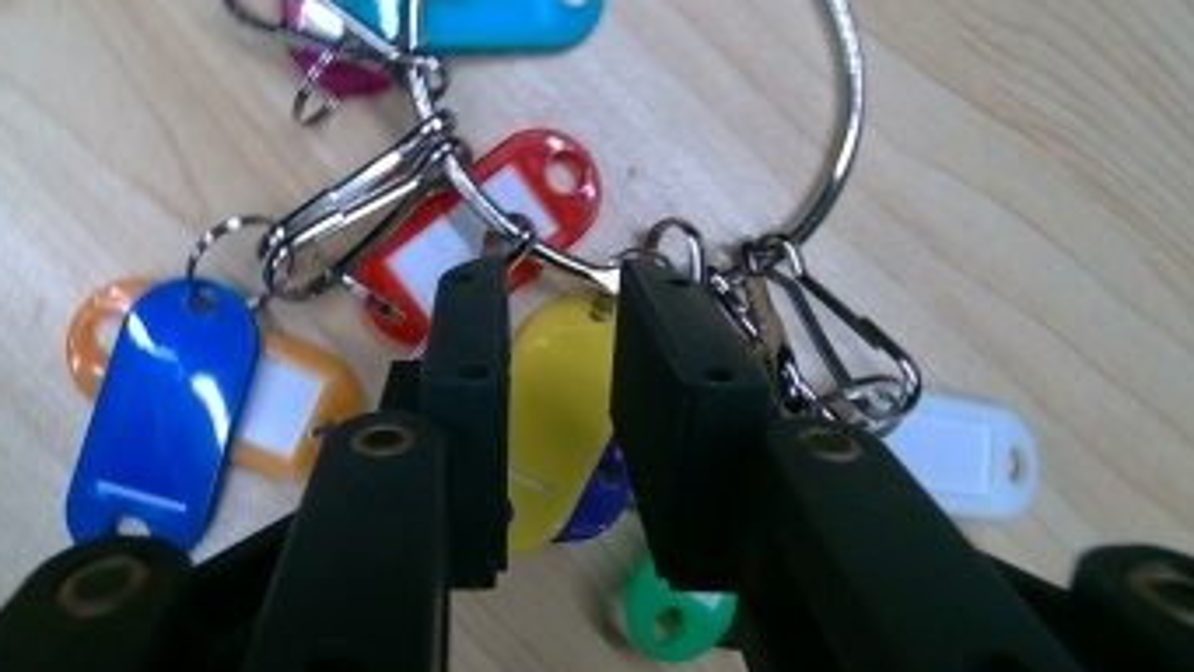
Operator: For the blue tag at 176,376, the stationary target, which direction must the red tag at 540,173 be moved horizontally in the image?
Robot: Left
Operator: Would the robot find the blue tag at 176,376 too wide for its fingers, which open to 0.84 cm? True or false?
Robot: True
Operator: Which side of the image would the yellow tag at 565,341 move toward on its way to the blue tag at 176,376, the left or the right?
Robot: Left
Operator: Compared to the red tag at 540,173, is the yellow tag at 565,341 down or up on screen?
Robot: Down
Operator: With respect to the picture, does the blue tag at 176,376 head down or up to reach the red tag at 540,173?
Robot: Up
